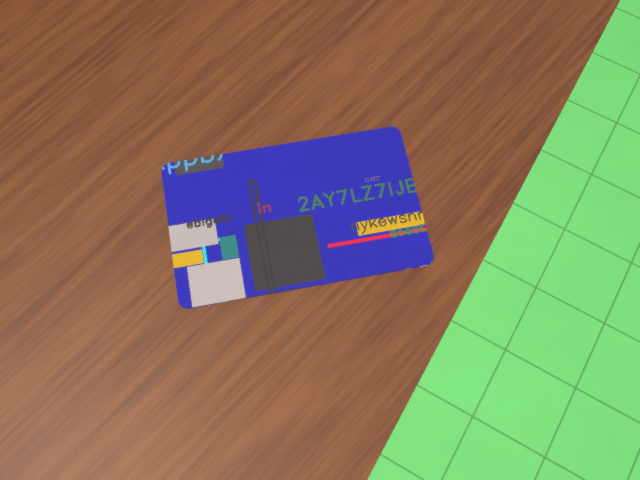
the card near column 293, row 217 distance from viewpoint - 9.9 inches
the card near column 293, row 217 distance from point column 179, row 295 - 1.8 inches
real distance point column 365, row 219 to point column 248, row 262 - 1.7 inches
